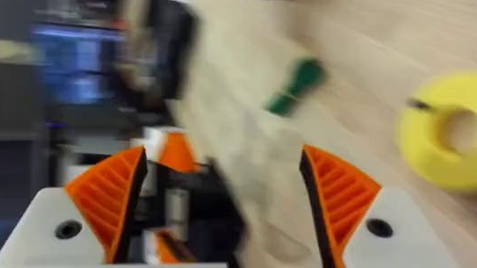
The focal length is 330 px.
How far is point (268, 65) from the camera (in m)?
0.512
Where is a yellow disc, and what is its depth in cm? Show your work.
Location: (459, 93)
Opposite edges: (448, 75), (448, 189)
Size in the image = 189 - 75 = 114 px
True size ≈ 8.6 cm
Distance = focal length * true size / size in the image = 330 * 8.6 / 114 = 24.9 cm
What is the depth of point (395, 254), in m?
0.152
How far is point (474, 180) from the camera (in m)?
0.233
